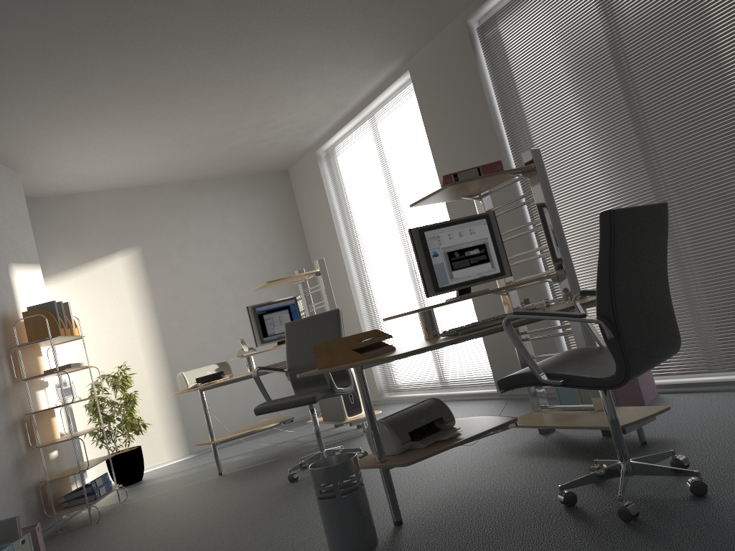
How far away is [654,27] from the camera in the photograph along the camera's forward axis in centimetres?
367

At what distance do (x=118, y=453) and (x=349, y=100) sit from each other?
13.2ft

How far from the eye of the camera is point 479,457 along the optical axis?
11.7 feet

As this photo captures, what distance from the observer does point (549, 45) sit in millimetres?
4318

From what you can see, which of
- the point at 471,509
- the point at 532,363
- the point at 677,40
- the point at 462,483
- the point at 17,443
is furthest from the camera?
the point at 17,443

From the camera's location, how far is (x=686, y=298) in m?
3.80

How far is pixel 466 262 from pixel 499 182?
526mm

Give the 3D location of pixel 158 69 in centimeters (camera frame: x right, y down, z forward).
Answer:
(-147, -145, 449)

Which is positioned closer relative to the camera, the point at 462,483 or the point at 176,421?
the point at 462,483

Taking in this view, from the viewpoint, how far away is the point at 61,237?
21.5ft

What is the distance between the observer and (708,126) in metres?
3.50

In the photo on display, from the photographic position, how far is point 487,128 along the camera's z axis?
15.9 ft

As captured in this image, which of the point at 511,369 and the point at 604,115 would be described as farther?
the point at 511,369

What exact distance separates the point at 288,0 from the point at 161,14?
2.57 ft

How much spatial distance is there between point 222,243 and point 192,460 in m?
2.43

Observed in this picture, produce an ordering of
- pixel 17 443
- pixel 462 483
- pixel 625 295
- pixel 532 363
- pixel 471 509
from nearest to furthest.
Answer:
pixel 625 295, pixel 532 363, pixel 471 509, pixel 462 483, pixel 17 443

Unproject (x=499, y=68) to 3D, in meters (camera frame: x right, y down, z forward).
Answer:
(0.98, -1.54, 4.74)

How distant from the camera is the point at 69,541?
4.19 m

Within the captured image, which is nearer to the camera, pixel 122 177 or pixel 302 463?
pixel 302 463

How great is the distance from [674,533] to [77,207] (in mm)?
6343

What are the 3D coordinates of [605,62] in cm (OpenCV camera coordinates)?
(148, -133, 397)

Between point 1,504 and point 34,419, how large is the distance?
64 centimetres

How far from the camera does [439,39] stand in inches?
202
